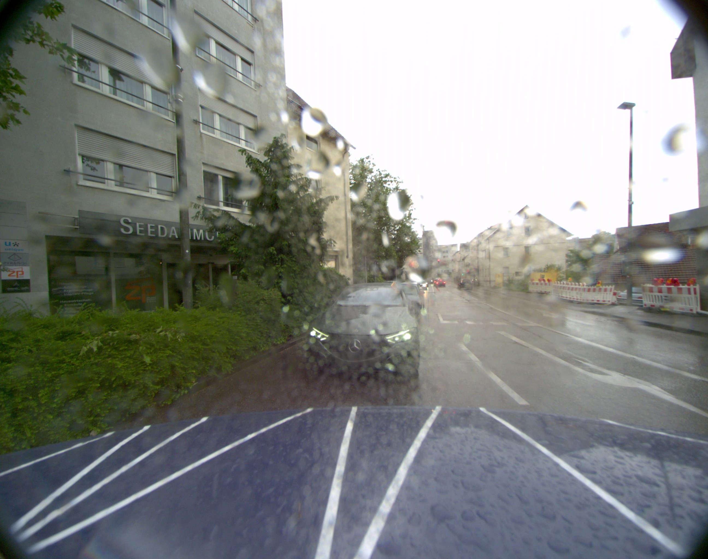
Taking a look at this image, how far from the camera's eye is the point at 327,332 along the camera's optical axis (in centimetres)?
406

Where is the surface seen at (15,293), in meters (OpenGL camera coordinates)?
(-7.86, -0.26, -5.75)

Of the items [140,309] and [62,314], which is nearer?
[62,314]

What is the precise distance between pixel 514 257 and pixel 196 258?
1559 inches

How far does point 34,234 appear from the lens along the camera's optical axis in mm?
5998

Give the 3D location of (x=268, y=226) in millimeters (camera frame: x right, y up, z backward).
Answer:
(-2323, 1490, -6630)

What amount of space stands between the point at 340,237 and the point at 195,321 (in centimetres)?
1391

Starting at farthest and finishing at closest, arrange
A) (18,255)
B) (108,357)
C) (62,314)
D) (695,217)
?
(695,217) → (62,314) → (18,255) → (108,357)

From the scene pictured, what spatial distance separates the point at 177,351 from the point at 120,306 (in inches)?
331

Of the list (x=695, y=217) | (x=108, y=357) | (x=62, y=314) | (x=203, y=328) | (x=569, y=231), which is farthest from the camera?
(x=569, y=231)

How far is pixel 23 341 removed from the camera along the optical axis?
277 cm

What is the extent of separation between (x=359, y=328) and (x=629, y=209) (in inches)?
648

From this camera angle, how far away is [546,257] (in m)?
35.2

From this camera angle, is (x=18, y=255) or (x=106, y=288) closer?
(x=18, y=255)

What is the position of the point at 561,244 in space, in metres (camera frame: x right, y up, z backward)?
(28.78, 5.27, -34.73)

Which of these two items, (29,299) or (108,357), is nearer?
(108,357)

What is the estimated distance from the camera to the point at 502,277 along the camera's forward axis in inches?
1280

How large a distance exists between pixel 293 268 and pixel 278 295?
847 millimetres

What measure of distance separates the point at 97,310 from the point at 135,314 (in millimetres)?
1009

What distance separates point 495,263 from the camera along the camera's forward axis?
122ft

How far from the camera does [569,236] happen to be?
115ft

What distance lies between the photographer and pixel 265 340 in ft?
17.6

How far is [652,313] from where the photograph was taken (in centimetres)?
972
